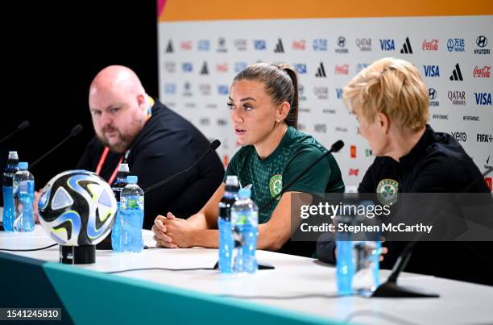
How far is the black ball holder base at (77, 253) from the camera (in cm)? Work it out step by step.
Edge pixels: (59, 254), (95, 254)
True size across the view ~ 12.0 cm
Size in pixels = 95 - 59 = 36 px
Focal length ~ 1550 px
Depth = focal length * true size / size in pixels = 1550 * 12.0 / 36 = 516.7 cm
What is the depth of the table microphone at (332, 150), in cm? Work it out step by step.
Edge pixels: (264, 207), (341, 139)
True size across the view ~ 33.4 cm
Size in pixels = sqrt((341 - 264)**2 + (207 - 139)**2) = 103 px
Depth = focal length * true size / size in pixels = 1550 * 33.4 / 103 = 502.6 cm
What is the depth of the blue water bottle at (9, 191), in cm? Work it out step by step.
Edge pixels: (11, 151), (6, 230)
True size across the view ~ 35.4 cm
Size in pixels = sqrt((11 - 6)**2 + (230 - 151)**2) = 79 px
Depth = focal length * true size / size in pixels = 1550 * 35.4 / 79 = 694.6 cm
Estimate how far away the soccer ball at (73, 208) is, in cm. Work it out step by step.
Edge pixels: (38, 207), (117, 207)
True size across the view ~ 25.7 cm
Size in pixels = 117 - 38 = 79 px
Depth = focal length * true size / size in pixels = 1550 * 25.7 / 79 = 504.2 cm
